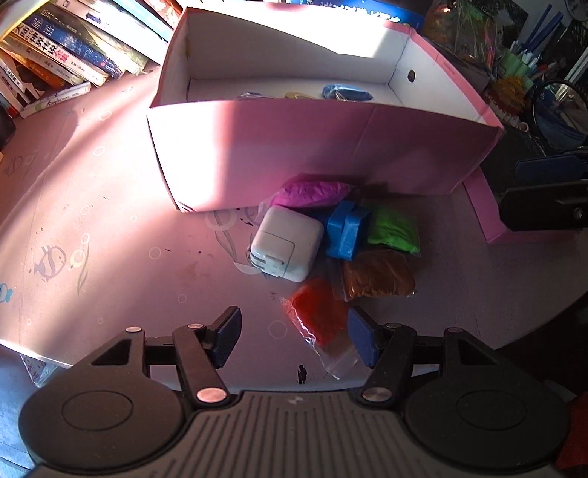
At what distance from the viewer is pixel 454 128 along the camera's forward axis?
178 millimetres

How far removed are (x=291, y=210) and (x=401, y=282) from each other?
10.3cm

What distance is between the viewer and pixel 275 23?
25.2 centimetres

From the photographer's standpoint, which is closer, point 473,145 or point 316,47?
point 473,145

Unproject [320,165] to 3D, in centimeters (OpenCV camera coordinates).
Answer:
(2.0, -5.3, 20.0)

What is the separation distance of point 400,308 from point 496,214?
0.533 ft

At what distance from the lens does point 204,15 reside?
224mm

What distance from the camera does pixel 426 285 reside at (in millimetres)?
229

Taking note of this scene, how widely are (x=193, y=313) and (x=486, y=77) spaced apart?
599mm

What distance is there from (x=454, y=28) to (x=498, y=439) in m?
0.541

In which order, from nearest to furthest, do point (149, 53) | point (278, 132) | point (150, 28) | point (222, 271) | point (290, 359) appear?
1. point (278, 132)
2. point (290, 359)
3. point (222, 271)
4. point (150, 28)
5. point (149, 53)

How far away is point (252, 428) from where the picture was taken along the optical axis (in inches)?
1.83

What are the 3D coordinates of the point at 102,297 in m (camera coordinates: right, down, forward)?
(-0.150, 0.045, 0.180)

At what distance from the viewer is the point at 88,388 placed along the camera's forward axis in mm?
49

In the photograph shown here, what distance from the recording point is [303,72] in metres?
0.325

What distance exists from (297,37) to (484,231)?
1.031 feet

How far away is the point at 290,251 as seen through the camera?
192 millimetres

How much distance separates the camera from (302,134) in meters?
0.168

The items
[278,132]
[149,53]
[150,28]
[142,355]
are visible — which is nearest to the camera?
[142,355]

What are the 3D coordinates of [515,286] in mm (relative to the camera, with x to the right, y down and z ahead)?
(253, 53, 246)

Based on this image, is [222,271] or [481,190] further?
[481,190]

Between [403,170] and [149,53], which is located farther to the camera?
[149,53]

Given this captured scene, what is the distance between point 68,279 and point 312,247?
0.672 feet
